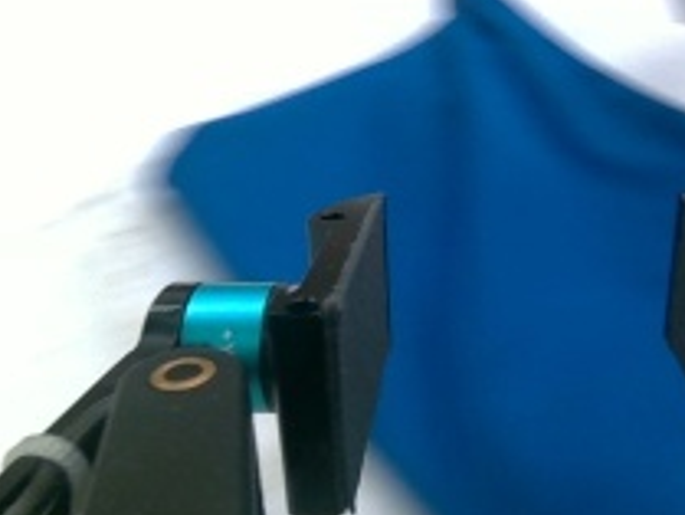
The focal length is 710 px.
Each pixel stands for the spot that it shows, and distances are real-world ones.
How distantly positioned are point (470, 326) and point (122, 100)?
0.17m

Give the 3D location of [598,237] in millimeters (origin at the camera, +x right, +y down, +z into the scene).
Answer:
(85, -7, 226)

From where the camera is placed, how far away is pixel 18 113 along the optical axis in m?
0.29

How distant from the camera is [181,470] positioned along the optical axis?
0.06 meters

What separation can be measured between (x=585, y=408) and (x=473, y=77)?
0.488 ft

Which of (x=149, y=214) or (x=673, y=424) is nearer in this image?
(x=673, y=424)

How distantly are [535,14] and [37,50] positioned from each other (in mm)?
217

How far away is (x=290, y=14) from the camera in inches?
13.01

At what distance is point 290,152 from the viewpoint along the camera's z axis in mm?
258

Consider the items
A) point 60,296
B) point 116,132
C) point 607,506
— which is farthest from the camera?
point 116,132

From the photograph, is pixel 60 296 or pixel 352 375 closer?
pixel 352 375

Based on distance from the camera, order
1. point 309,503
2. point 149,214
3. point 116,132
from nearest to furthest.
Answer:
point 309,503, point 149,214, point 116,132

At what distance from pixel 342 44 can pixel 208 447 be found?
0.896 feet

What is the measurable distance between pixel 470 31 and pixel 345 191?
108 millimetres

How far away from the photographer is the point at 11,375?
0.21 metres

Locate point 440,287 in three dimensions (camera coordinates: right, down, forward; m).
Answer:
(0.030, 0.009, 0.215)

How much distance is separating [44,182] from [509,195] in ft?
0.52

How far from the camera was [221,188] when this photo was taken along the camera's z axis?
0.25 meters

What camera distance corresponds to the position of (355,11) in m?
0.33

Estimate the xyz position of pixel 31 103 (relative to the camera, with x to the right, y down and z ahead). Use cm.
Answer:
(-11.4, -5.8, 29.0)

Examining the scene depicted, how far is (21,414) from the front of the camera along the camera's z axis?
199mm

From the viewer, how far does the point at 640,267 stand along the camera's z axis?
216 mm

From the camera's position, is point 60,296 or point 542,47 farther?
point 542,47
